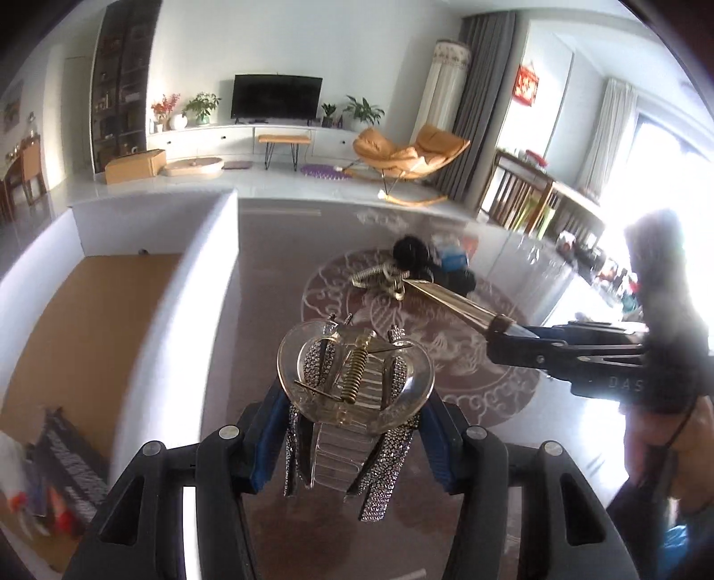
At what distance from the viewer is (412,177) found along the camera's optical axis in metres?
1.942

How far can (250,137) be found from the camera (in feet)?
6.999

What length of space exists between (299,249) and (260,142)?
2.457 metres

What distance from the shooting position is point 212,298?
0.851 feet

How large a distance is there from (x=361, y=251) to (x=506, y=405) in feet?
1.037

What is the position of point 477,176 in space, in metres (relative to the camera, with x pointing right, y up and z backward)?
(1.224, 1.273, -2.225)

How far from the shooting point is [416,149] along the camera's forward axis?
203.7 centimetres

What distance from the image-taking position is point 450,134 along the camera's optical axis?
1.906 m

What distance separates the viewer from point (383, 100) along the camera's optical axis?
7.451ft

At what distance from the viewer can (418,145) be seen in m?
2.128

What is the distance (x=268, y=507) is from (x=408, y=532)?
4.38 inches

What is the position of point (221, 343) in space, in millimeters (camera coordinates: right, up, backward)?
(-135, -37, -265)

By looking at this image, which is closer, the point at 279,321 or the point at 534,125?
the point at 279,321

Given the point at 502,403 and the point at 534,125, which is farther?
the point at 534,125

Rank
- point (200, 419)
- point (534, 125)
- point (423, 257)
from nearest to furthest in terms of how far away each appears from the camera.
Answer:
point (200, 419)
point (423, 257)
point (534, 125)

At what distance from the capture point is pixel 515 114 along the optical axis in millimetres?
1763

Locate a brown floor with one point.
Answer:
(89, 321)

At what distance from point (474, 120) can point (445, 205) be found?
0.977 metres
